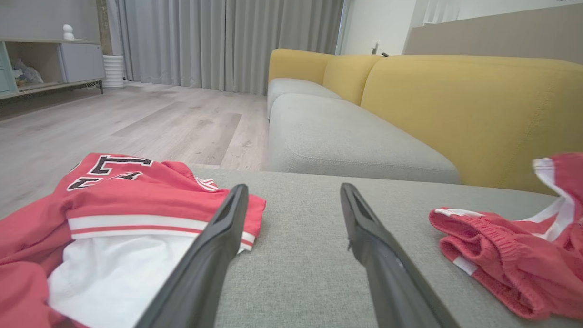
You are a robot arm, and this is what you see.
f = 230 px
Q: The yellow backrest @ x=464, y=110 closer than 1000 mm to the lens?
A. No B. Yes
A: B.
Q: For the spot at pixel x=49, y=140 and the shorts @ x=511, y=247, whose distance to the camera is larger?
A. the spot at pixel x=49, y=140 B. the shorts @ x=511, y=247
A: A.
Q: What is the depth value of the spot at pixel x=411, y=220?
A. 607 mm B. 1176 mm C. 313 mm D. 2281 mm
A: C.
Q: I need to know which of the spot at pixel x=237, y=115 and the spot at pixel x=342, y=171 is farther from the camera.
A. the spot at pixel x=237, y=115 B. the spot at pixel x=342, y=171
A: A.
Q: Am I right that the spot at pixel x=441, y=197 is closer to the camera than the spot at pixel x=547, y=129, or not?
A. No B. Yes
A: B.
